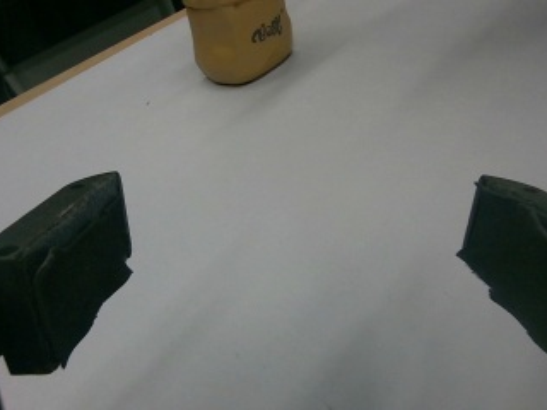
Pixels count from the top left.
Q1. Give the depth of the cup near (241, 40) relative to the camera.
A1. 273 millimetres.

Q2. Which is nearest the camera out of point (187, 351) and point (33, 67)?
A2. Point (187, 351).

Q3. What's the z-distance of point (291, 245) from the camera?
A3. 176 millimetres.

Q4. How much farther from the camera is point (9, 144) than point (265, 120)?
A4. 58 millimetres.

Q5. Verify: point (202, 245) has smaller depth from the camera than point (195, 38).
A5. Yes.

